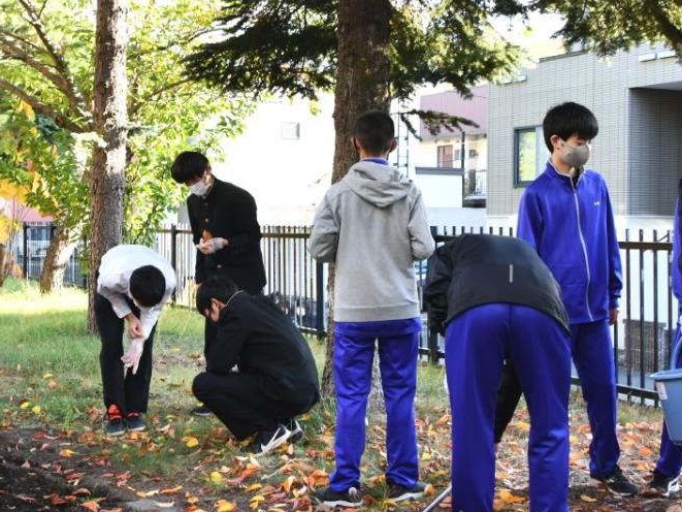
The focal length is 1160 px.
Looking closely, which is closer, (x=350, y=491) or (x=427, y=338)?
(x=350, y=491)

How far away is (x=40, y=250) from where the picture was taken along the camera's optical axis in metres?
35.6

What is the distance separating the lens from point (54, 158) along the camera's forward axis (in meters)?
17.7

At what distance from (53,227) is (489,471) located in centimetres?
1733

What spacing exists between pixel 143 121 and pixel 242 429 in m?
10.0

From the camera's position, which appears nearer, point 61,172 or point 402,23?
point 402,23

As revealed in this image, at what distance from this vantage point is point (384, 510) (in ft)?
17.9

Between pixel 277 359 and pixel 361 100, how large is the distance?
6.28 ft

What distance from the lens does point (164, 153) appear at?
1668cm

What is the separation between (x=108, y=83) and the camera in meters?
12.5

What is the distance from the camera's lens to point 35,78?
56.9ft

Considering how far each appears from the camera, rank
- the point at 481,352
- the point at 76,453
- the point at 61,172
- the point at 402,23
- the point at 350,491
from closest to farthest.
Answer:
the point at 481,352 → the point at 350,491 → the point at 76,453 → the point at 402,23 → the point at 61,172

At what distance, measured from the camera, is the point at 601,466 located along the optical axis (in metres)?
5.90

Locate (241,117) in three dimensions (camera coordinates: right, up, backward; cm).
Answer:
(-147, 206, -1719)

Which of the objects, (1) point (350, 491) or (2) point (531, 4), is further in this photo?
(2) point (531, 4)

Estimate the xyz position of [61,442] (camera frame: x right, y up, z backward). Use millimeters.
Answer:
(-1784, -1192, -7293)

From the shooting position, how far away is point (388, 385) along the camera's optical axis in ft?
18.4

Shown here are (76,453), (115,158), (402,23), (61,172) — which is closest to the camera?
(76,453)

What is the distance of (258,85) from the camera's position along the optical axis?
967 centimetres

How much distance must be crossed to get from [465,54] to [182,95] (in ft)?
24.3

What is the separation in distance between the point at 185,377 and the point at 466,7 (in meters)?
3.81

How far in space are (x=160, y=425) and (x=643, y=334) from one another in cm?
430

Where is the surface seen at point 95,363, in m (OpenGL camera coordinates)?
(-2.21, -0.97, -10.33)
